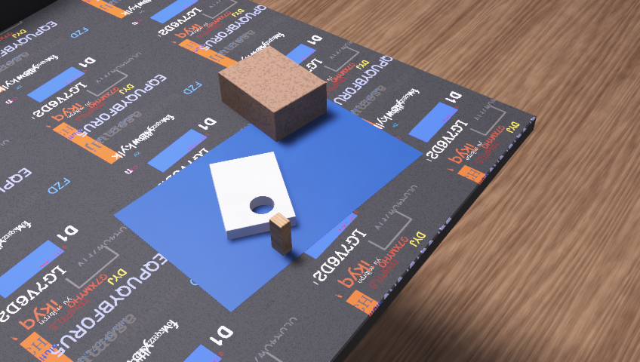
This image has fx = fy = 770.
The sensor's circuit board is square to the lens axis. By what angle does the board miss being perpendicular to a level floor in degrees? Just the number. 45
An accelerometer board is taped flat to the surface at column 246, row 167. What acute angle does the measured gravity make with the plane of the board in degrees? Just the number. 90
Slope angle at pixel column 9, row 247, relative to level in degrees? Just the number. 0
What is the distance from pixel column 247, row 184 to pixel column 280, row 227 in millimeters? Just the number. 121
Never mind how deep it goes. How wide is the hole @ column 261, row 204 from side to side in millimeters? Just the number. 32
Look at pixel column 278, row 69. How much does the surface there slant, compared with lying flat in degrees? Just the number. 0
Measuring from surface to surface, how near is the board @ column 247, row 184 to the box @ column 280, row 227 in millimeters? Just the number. 19
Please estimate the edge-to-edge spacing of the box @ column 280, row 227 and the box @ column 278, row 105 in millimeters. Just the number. 180
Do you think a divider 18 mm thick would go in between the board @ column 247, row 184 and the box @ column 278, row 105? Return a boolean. true
